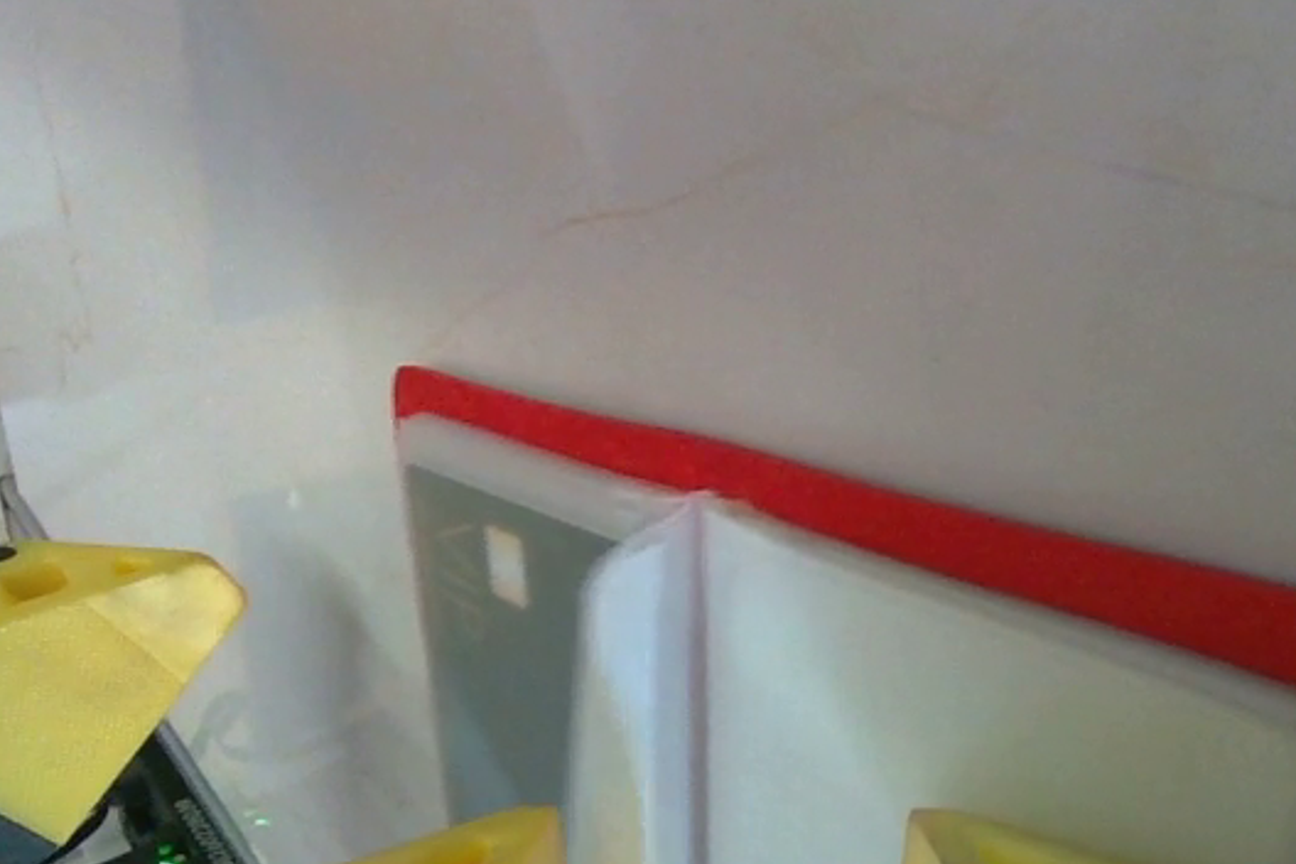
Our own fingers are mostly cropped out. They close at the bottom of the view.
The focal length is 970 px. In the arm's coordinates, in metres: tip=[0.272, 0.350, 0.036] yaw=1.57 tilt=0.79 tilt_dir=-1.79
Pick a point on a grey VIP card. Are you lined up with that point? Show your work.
Grey VIP card: at (504, 568)
Where the gripper would land, going straight down: (858, 771)
Error right in the image ~ -0.061 m
Error up in the image ~ 0.009 m
Image right, in the arm's axes = (cos(yaw), sin(yaw)) = (cos(1.57), sin(1.57)) = (0.001, 1.000)
Image up, in the arm's axes = (-sin(yaw), cos(yaw)) = (-1.000, 0.001)
Move = error right * image right + error up * image up = -0.061 * (0.001, 1.000) + 0.009 * (-1.000, 0.001) = (-0.009, -0.061) m
Goal = tip + move = (0.272, 0.350) + (-0.009, -0.061) = (0.263, 0.289) m
Distance to move = sqrt((-0.009)**2 + (-0.061)**2) = 0.062 m
Lined up (within 0.02 m)? 0.062 >= 0.02, so no
